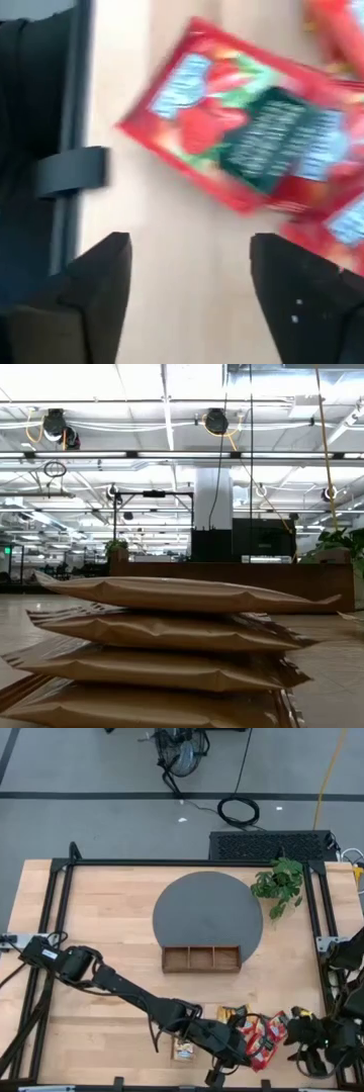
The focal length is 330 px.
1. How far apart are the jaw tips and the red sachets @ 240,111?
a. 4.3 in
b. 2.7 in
b.
